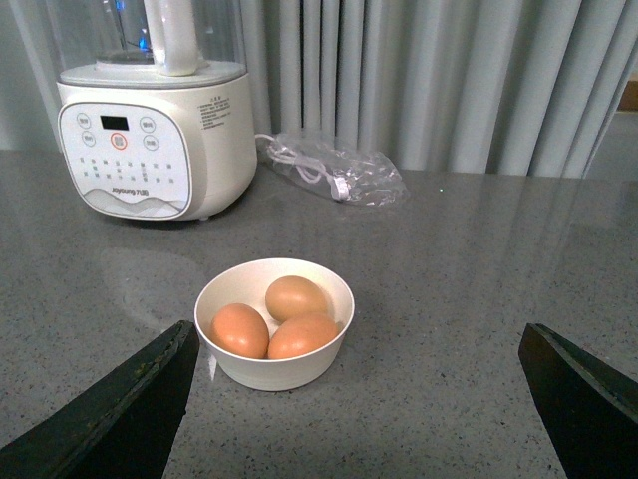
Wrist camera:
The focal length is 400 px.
the bowl - width = 0.115 metres
the bowl vs the egg at pixel column 237, row 329 nearer camera = the egg
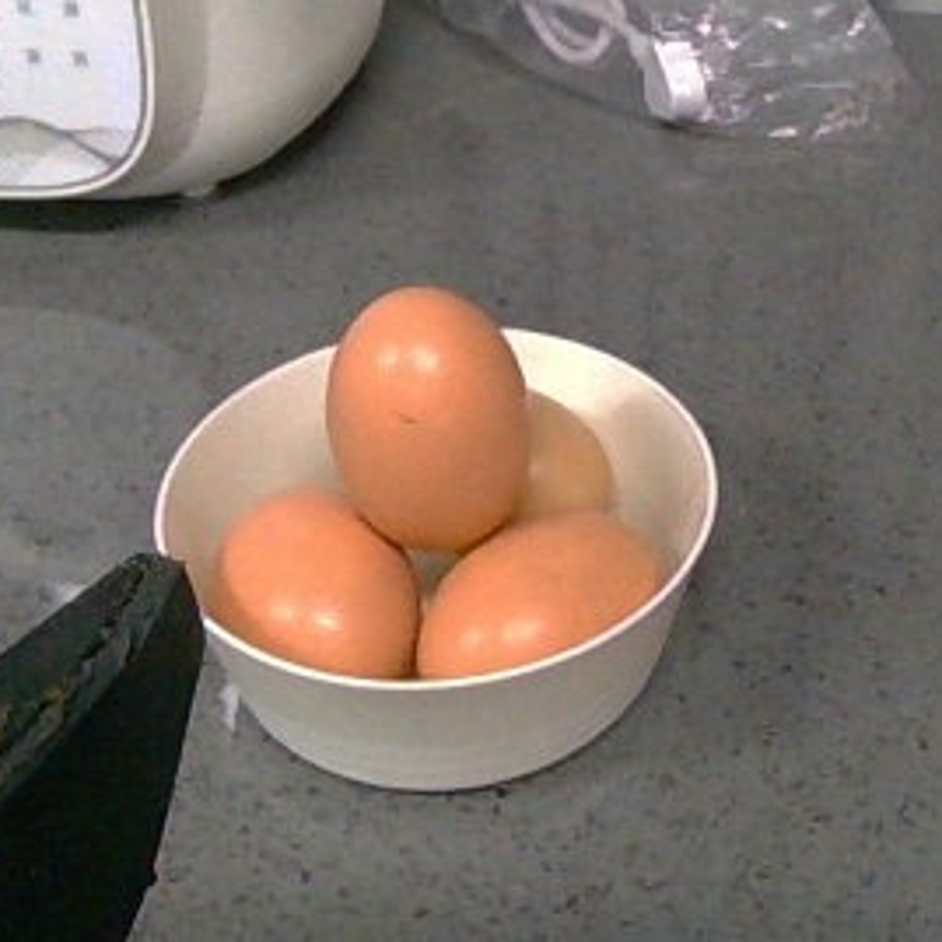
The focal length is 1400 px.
the egg at pixel column 425, row 376 - width = 0.041 metres
